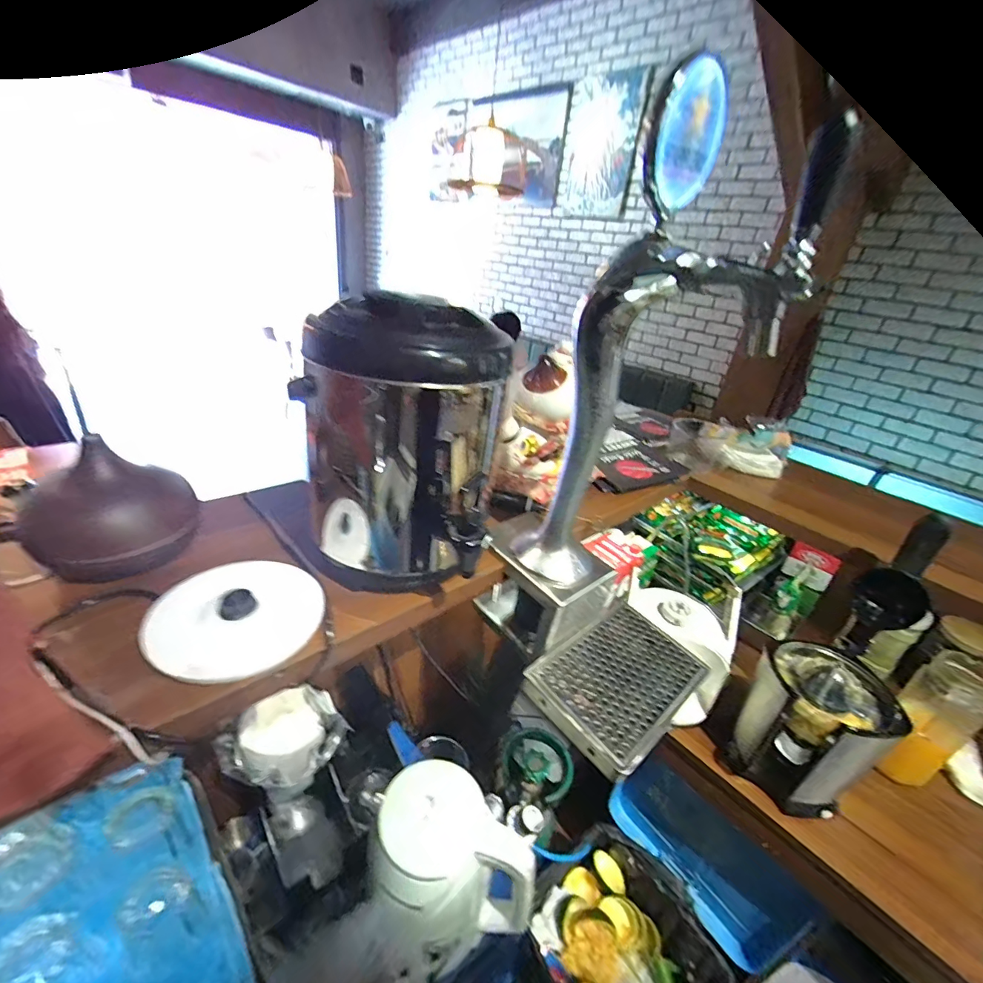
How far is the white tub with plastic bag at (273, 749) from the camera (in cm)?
67.0
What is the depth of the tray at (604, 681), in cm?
59.8
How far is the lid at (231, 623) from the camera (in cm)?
46.4
